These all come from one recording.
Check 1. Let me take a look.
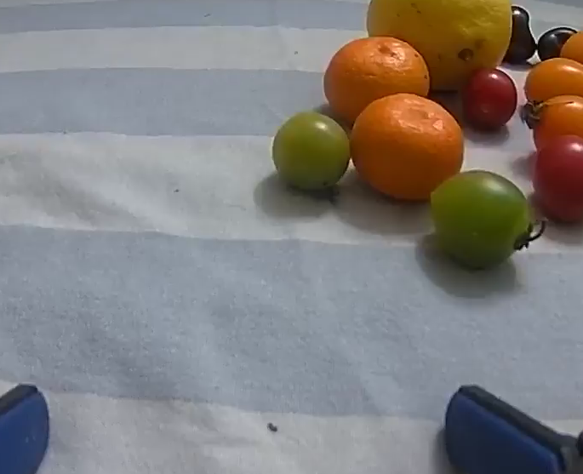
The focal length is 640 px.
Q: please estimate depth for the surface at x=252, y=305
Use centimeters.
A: 17.3 cm.
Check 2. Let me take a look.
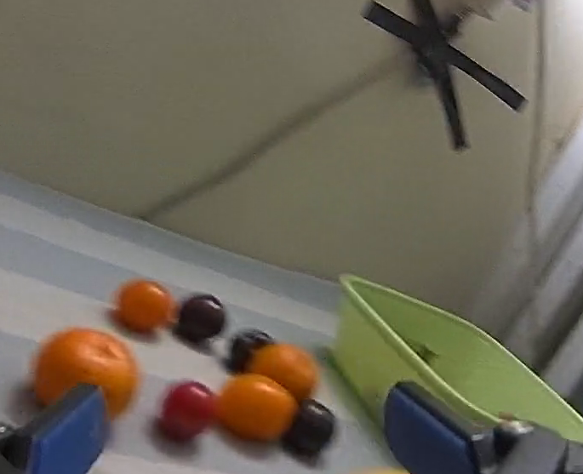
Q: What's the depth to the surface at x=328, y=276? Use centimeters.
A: Roughly 64.5 cm.
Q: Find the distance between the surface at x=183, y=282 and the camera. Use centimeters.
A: Around 42.1 cm.
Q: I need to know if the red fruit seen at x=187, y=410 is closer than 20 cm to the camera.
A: No
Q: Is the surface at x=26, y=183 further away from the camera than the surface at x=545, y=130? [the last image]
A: No
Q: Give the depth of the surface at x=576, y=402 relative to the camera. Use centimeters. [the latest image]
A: It's about 62.2 cm away.
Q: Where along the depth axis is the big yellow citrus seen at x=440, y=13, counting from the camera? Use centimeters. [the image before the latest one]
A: I'd estimate 23.9 cm.
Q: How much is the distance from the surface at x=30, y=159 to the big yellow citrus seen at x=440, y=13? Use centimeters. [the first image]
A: They're about 17.1 cm apart.
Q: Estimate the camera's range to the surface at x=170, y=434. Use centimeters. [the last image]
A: Somewhere near 24.6 cm.
